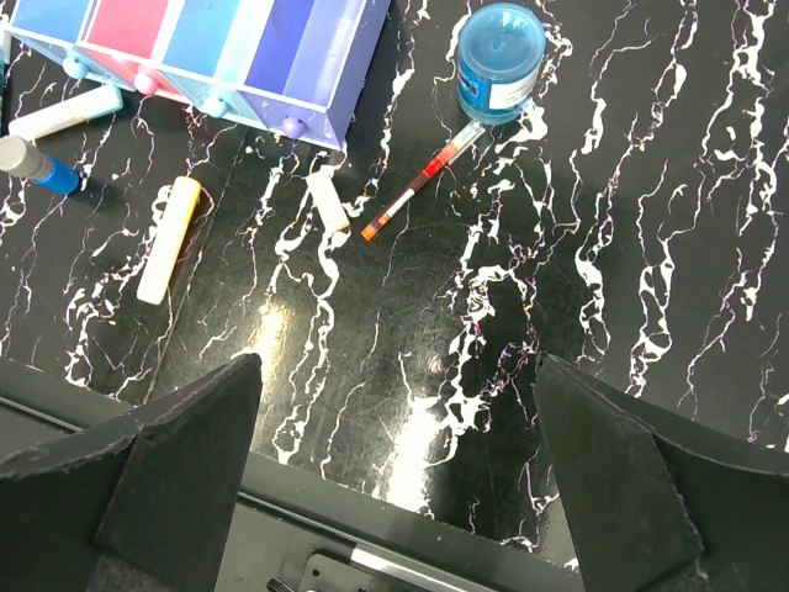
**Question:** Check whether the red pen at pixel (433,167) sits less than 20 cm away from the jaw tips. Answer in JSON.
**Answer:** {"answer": false}

